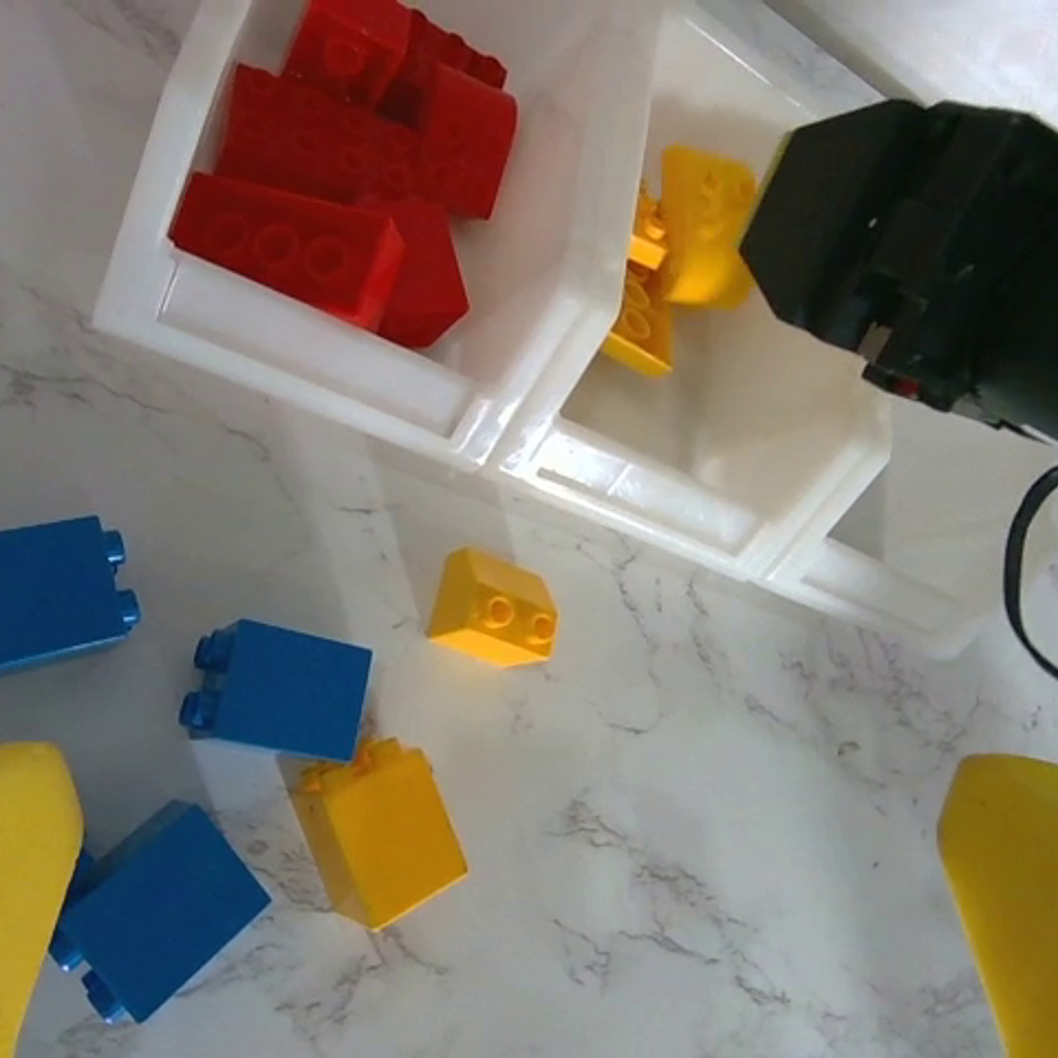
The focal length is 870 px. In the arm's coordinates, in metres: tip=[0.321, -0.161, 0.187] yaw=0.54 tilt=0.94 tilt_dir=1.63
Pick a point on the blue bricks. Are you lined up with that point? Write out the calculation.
Blue bricks: pixel (285, 686)
Spot straight below the gripper: (178, 777)
Error right in the image ≈ 0.019 m
Error up in the image ≈ 0.024 m
Image right, in the arm's axes = (cos(yaw), sin(yaw)) = (cos(0.54), sin(0.54)) = (0.858, 0.514)
Image up, in the arm's axes = (-sin(yaw), cos(yaw)) = (-0.514, 0.858)
Move = error right * image right + error up * image up = 0.019 * (0.858, 0.514) + 0.024 * (-0.514, 0.858) = (0.004, 0.030) m
New position = tip + move = (0.321, -0.161) + (0.004, 0.030) = (0.325, -0.131) m
Distance to move = sqrt(0.004^2 + 0.030^2) = 0.030 m
Lined up (within 0.02 m)? 0.030 >= 0.02, so no
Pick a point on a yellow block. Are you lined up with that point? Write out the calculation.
Yellow block: pixel (375, 827)
Spot straight below the gripper: (178, 777)
Error right in the image ≈ 0.047 m
Error up in the image ≈ -0.012 m
Image right, in the arm's axes = (cos(yaw), sin(yaw)) = (cos(0.54), sin(0.54)) = (0.858, 0.514)
Image up, in the arm's axes = (-sin(yaw), cos(yaw)) = (-0.514, 0.858)
Move = error right * image right + error up * image up = 0.047 * (0.858, 0.514) + (-0.012) * (-0.514, 0.858) = (0.046, 0.014) m
New position = tip + move = (0.321, -0.161) + (0.046, 0.014) = (0.367, -0.147) m
Distance to move = sqrt(0.046^2 + 0.014^2) = 0.048 m
Lined up (within 0.02 m)? 0.048 >= 0.02, so no
